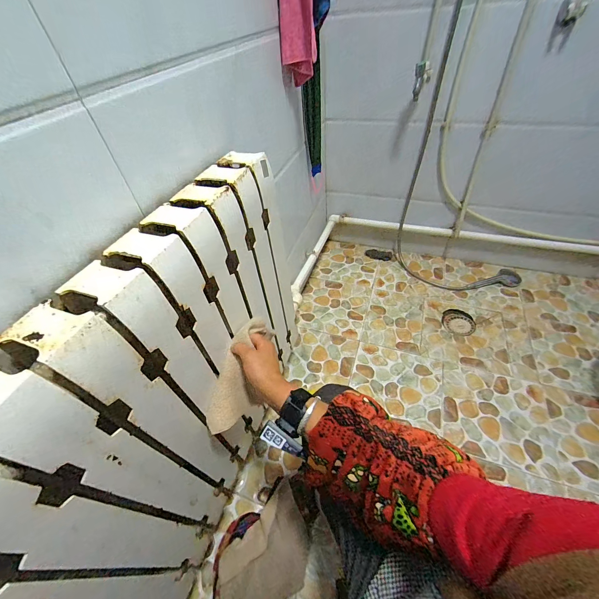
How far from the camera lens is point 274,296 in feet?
2.293

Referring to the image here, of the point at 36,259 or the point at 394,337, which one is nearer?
the point at 36,259

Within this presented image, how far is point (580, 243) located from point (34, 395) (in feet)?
5.204

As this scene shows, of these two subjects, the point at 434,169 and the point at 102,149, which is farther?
the point at 434,169

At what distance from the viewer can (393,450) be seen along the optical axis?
35.8cm

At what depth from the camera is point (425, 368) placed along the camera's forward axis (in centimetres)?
98.7

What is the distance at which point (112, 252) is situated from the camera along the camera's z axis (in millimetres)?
361

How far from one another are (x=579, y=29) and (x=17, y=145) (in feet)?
4.656

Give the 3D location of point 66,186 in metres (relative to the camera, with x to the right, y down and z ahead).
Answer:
(-0.263, -0.127, 0.323)

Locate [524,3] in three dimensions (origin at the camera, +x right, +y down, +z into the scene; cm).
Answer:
(60.1, -79.3, 76.6)

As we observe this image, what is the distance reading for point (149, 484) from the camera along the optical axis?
0.395 m

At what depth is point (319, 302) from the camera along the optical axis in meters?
1.213

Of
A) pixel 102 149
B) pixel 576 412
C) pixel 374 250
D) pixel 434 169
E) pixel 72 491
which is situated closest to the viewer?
pixel 72 491

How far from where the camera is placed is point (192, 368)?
0.441m

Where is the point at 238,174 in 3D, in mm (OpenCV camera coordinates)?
(-104, -214, 490)

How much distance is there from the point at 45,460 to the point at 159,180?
1.264ft

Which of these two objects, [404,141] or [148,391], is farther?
[404,141]

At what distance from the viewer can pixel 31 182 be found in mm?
292

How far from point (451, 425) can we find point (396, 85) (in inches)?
45.26

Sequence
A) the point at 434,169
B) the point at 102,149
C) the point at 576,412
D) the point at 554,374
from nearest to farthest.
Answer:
the point at 102,149 < the point at 576,412 < the point at 554,374 < the point at 434,169

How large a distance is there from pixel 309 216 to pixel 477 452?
3.136 feet

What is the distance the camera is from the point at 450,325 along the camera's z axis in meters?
1.116

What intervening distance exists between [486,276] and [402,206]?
0.477 metres
